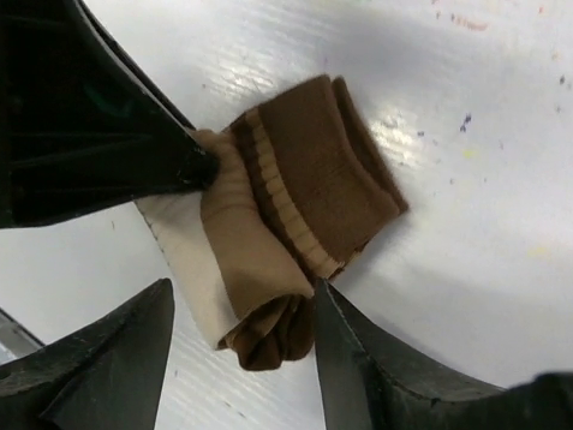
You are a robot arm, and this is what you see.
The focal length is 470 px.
Q1. Range to pixel x=445, y=260, in inches?
A1. 7.0 inches

Q2. Say the depth of pixel x=187, y=207. Use inches.
A2. 7.3 inches

Q3. In this photo, does pixel x=198, y=258 lie less than 4 inches from the point the shot was taken from?
A3. no

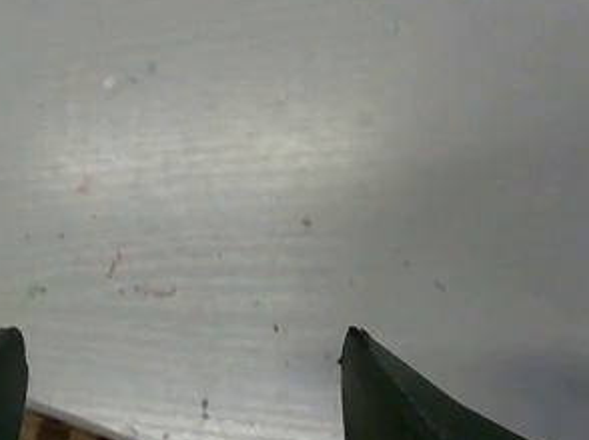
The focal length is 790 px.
Q4. Range to pixel x=189, y=221, in inches?
A4. 9.2 inches

Q5. Say the depth of pixel x=449, y=157. Use inches.
A5. 8.4 inches

Q6. In this photo, does pixel x=431, y=277 lie less than 3.9 inches from the point the shot was taken from?
A6. no

